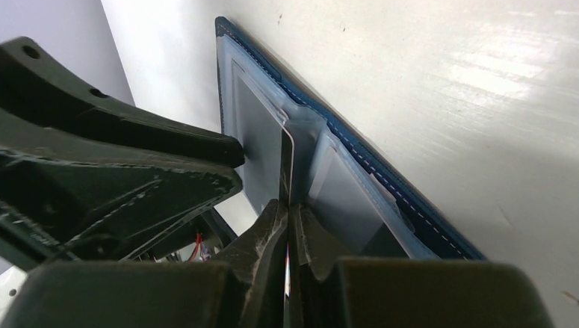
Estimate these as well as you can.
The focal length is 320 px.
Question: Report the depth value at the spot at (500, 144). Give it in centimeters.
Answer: 7.6 cm

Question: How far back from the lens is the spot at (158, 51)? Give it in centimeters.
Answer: 29.8 cm

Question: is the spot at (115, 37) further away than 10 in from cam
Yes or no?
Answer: yes

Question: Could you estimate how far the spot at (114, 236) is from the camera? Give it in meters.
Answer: 0.156 m

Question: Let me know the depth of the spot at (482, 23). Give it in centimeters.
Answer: 7.0 cm

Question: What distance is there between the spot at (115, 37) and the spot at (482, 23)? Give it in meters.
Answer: 0.511 m

